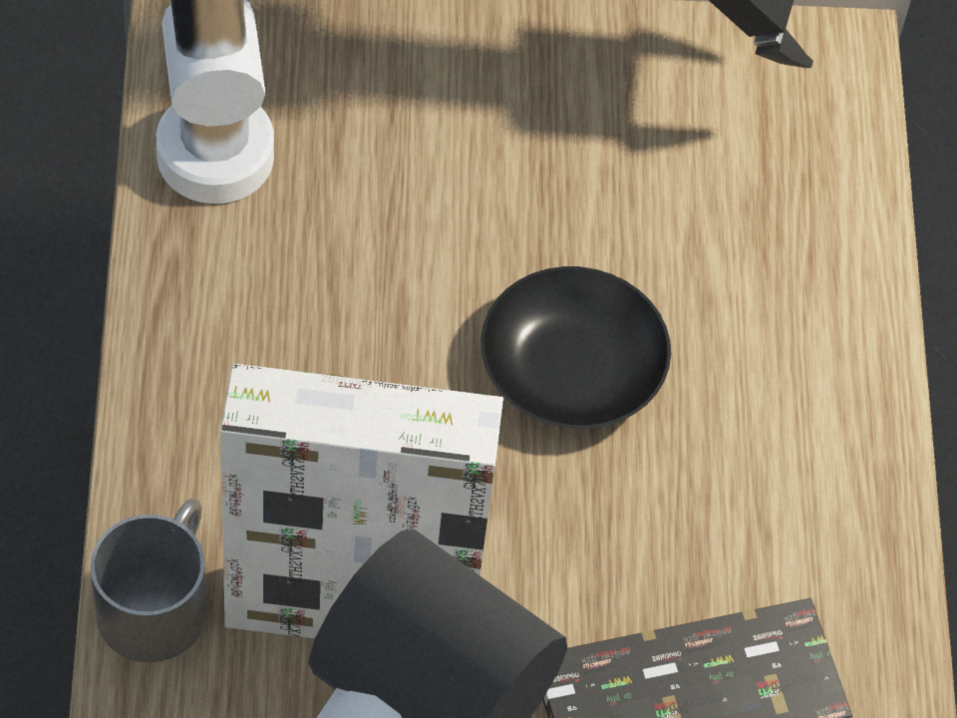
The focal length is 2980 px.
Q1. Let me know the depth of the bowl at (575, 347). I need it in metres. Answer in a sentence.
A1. The z-distance from the camera to the bowl at (575, 347) is 2.41 m.

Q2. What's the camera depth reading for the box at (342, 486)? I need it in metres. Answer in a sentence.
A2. The camera sees the box at (342, 486) at a depth of 2.06 m.

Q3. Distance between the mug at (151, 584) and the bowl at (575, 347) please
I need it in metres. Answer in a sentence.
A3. The mug at (151, 584) and the bowl at (575, 347) are 0.40 m apart.

